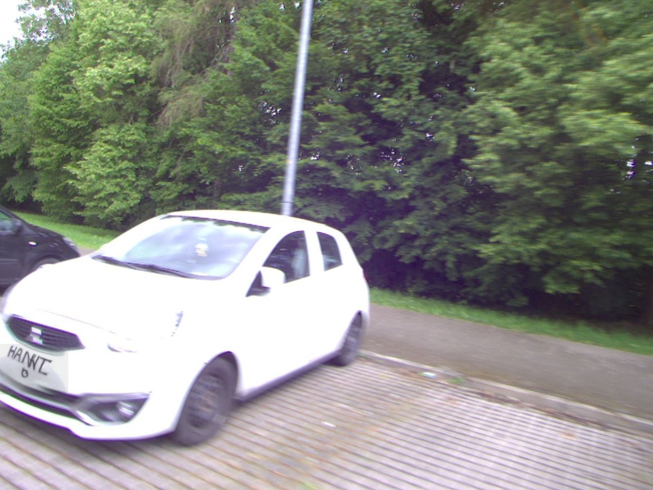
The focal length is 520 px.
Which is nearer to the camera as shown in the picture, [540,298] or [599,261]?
[599,261]

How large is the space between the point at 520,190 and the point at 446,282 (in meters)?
3.71

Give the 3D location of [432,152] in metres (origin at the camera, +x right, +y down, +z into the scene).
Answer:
(2.44, -2.08, 12.16)

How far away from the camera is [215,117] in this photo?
15.6 meters

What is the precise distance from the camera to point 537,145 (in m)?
8.24

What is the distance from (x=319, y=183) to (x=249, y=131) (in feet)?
13.0

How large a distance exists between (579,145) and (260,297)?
227 inches

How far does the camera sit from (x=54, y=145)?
88.8 feet

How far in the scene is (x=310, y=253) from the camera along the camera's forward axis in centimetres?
452

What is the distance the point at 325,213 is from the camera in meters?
12.0

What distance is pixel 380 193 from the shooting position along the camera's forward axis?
1175cm

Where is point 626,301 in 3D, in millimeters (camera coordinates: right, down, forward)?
(6739, 1217, 11932)

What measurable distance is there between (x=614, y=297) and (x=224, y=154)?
10528 mm

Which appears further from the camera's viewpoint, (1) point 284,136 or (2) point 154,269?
(1) point 284,136

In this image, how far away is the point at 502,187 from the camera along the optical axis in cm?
872

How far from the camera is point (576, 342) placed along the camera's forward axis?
8.25 meters

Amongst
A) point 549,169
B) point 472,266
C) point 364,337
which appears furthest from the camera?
point 472,266

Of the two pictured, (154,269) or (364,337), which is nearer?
(154,269)

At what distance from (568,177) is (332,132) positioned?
18.9ft

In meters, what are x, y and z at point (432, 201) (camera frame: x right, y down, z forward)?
(2.39, -0.96, 11.87)

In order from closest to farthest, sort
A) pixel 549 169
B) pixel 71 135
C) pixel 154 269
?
pixel 154 269 < pixel 549 169 < pixel 71 135

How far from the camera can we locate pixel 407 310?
907cm

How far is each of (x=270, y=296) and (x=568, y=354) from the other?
4880 mm
